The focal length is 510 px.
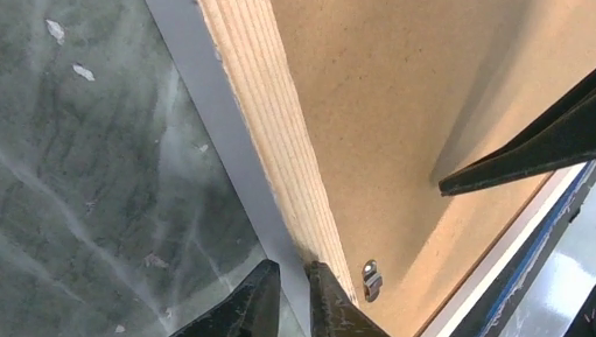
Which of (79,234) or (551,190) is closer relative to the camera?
(79,234)

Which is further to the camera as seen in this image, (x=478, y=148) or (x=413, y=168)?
(x=478, y=148)

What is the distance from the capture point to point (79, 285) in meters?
0.12

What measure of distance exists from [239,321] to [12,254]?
0.162ft

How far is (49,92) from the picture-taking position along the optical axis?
97mm

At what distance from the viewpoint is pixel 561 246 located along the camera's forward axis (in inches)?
18.19

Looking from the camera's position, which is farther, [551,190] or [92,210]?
[551,190]

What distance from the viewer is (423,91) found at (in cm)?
17.0

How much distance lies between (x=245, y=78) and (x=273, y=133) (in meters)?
0.01

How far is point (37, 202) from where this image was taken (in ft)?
0.34

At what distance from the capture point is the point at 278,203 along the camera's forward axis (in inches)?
4.90

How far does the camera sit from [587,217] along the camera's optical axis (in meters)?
0.49

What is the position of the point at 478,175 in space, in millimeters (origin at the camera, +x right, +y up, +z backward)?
(63, -3, -174)

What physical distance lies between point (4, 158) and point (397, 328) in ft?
0.61

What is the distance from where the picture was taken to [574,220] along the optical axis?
45.5cm

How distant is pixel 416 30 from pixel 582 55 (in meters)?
0.17

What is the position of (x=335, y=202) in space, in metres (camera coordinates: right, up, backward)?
(0.012, -0.011, -0.158)

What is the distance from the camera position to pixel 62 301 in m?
0.12

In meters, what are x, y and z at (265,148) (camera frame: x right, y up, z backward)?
(-0.007, 0.004, -0.115)

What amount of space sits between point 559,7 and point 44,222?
0.725 feet

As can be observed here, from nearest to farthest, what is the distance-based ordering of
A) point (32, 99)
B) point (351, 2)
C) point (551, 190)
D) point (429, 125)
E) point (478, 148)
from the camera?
point (32, 99)
point (351, 2)
point (429, 125)
point (478, 148)
point (551, 190)

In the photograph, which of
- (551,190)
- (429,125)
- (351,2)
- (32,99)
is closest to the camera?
(32,99)

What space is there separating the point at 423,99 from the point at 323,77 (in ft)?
0.17
